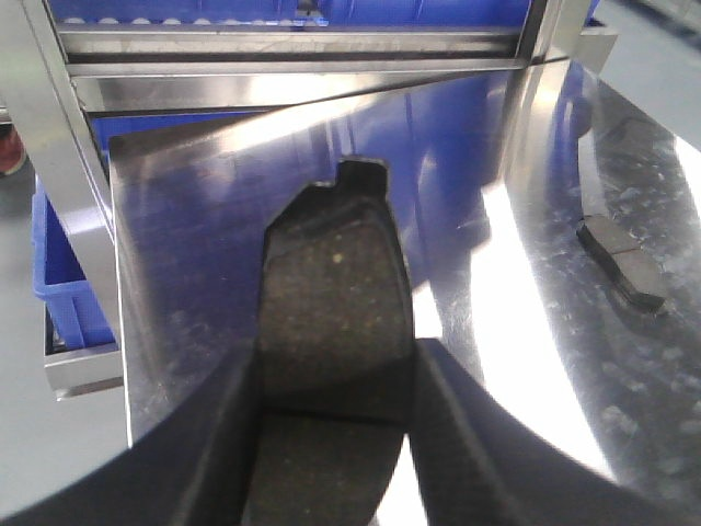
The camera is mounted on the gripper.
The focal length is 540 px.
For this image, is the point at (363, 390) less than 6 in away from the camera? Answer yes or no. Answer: Yes.
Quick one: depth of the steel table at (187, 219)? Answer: Around 19.9 in.
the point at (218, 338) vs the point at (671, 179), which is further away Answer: The point at (671, 179).
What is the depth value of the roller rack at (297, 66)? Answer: Around 25.4 in.
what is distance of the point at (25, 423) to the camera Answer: Around 41.9 in.
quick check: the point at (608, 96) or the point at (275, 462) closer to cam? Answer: The point at (275, 462).
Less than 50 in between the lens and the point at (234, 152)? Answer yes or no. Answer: Yes.
